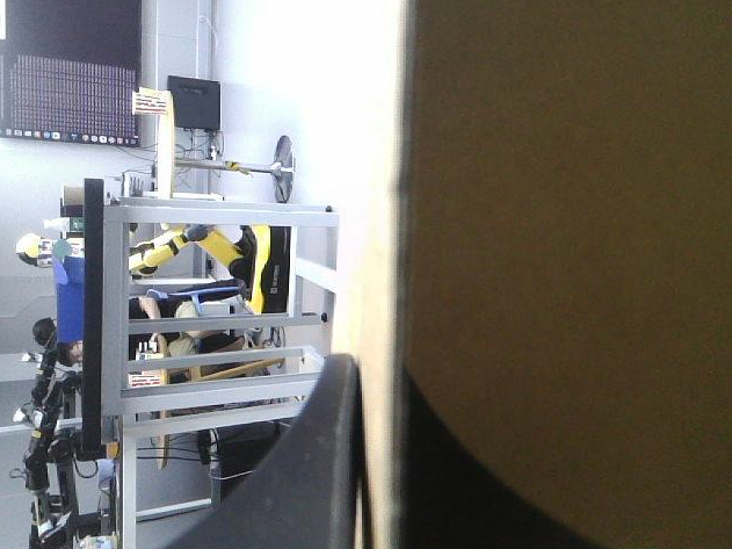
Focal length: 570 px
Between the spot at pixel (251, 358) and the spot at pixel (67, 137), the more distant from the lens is the spot at pixel (67, 137).
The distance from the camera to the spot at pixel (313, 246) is 10.8 ft.
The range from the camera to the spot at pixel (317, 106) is 10.2 ft.
